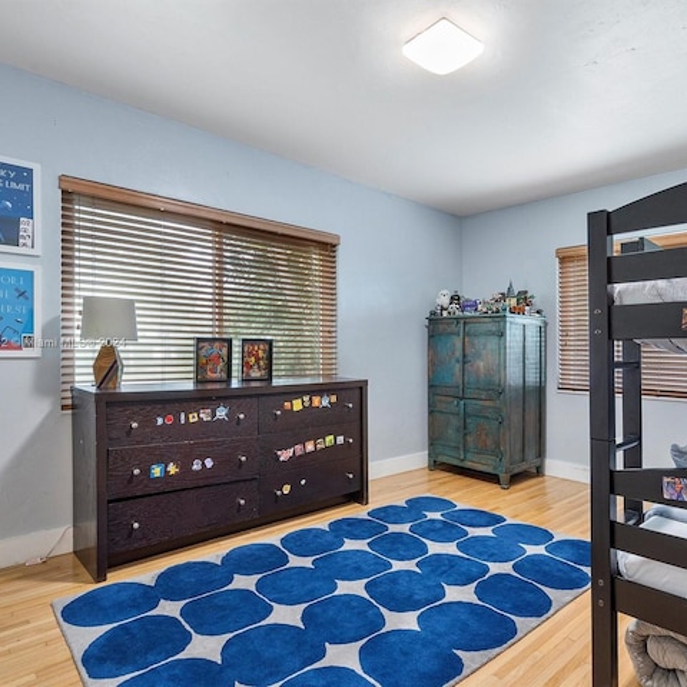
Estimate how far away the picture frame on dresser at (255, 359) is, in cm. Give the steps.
Endpoints: (257, 338), (257, 381)
True size ≈ 28.3 cm
Size in the image = 381 - 338 = 43 px
Focal length ≈ 500 px
Distance from the camera = focal length · true size / size in the image = 500 · 28.3 / 43 = 329.1 cm
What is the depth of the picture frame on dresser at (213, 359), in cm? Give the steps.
Endpoints: (213, 336), (213, 383)
True size ≈ 27.8 cm
Size in the image = 383 - 336 = 47 px
Distance from the camera = focal length · true size / size in the image = 500 · 27.8 / 47 = 295.7 cm
